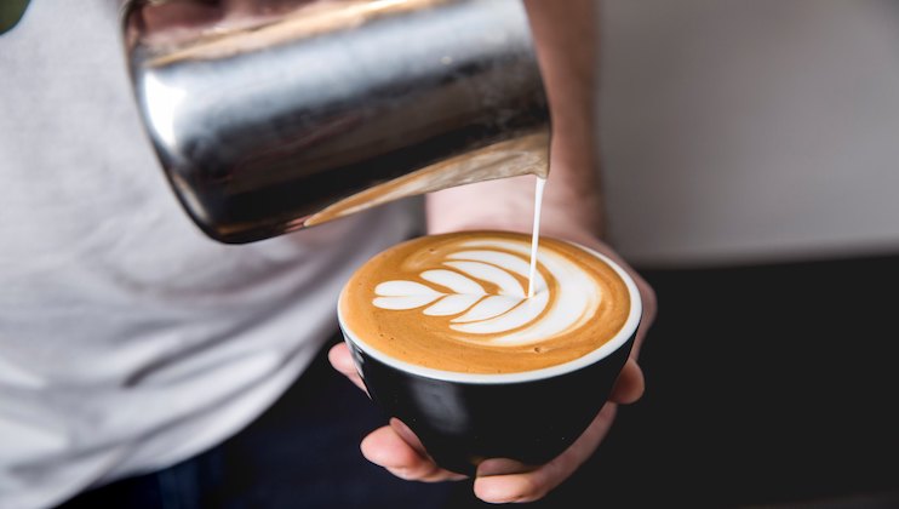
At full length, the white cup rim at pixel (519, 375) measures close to 88 mm.
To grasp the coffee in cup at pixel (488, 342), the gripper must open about 97 mm.
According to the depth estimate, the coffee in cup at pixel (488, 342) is 373 mm from the camera.
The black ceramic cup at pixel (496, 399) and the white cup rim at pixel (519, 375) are 11 mm apart.
